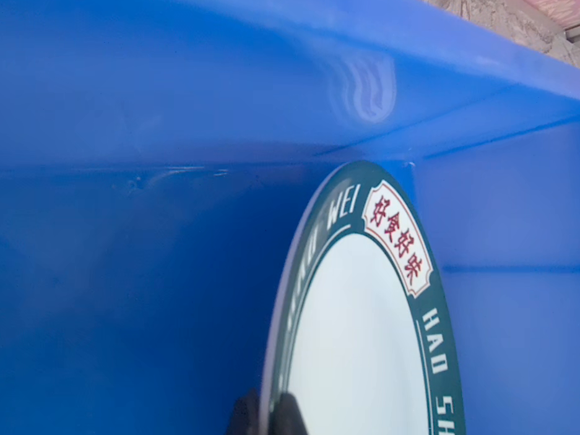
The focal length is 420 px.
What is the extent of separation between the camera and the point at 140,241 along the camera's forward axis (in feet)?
0.432

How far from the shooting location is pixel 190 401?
0.138 meters

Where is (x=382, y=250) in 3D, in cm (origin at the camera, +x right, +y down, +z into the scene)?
(4.0, 1.3, 18.7)

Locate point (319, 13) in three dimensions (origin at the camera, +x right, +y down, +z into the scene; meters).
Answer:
(0.004, -0.029, 0.061)

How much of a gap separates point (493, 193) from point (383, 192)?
7.0 cm

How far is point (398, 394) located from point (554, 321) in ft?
0.261

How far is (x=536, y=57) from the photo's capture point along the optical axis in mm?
126

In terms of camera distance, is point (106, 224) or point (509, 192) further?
point (509, 192)

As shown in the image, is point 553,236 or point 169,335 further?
point 553,236

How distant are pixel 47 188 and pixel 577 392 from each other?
0.227 metres

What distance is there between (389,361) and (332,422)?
0.143 ft

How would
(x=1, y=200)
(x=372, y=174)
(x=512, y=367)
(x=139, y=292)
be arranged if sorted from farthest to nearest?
(x=512, y=367), (x=372, y=174), (x=139, y=292), (x=1, y=200)

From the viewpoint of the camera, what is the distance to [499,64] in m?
0.105

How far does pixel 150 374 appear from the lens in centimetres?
13.0

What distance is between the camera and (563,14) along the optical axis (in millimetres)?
543

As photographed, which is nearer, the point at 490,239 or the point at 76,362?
the point at 76,362

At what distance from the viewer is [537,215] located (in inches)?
7.92

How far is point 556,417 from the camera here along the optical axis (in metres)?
0.205

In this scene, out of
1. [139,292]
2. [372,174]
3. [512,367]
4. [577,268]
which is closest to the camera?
[139,292]

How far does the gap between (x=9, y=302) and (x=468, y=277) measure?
20.5 centimetres

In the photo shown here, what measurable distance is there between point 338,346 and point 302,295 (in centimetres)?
4.5

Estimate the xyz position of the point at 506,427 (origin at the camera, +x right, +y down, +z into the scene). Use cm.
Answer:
(10.6, 9.5, 22.1)

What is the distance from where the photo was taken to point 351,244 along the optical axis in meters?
0.170
